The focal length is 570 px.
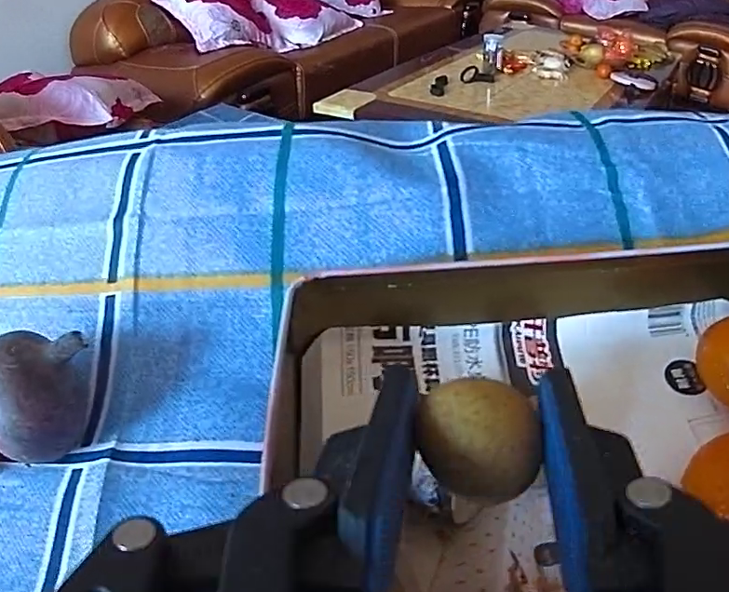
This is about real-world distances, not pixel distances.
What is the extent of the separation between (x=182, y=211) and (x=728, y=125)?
29.0 cm

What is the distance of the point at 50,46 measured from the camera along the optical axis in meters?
1.963

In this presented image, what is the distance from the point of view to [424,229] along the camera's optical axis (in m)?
0.240

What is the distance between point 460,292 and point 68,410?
153 millimetres

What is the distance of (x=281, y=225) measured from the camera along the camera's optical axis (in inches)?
9.75

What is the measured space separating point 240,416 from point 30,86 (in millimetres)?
1459

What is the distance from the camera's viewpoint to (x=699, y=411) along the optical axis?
18.6 centimetres

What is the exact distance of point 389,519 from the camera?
0.087 meters

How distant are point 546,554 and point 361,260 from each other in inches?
5.46

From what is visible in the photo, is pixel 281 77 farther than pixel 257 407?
Yes

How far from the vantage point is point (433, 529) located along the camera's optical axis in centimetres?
16.6

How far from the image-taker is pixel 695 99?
2.439 m

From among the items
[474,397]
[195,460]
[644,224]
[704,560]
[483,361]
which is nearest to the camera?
[704,560]

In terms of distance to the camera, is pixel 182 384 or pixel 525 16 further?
pixel 525 16

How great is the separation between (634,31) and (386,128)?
2802 millimetres

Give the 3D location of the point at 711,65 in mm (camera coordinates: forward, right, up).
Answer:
(2332, 1736, 1169)

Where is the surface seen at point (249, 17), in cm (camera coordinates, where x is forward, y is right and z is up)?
(199.3, -48.7, 105.2)

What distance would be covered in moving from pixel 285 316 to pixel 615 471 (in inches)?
4.64

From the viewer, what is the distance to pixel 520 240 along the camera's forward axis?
0.238m

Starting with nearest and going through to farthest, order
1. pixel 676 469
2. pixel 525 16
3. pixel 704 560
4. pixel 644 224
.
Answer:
pixel 704 560 → pixel 676 469 → pixel 644 224 → pixel 525 16

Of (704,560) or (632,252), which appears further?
(632,252)

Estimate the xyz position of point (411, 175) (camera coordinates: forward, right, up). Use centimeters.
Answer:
(25.1, 2.1, 5.4)

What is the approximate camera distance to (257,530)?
0.079 meters
